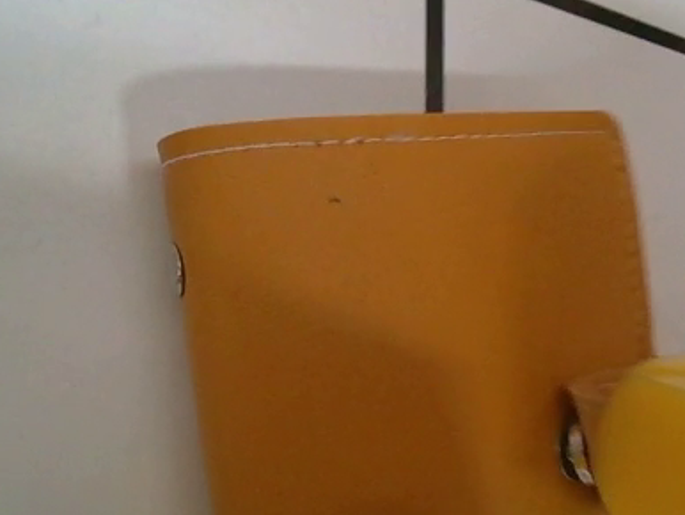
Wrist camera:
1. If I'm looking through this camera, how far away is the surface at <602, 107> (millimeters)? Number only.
139
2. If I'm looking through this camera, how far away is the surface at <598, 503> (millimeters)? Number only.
105
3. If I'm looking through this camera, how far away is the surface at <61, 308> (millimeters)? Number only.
89
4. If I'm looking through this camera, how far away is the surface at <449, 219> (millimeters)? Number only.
99
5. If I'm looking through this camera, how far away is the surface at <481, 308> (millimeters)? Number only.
100
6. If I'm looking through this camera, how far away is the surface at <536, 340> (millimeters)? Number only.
103
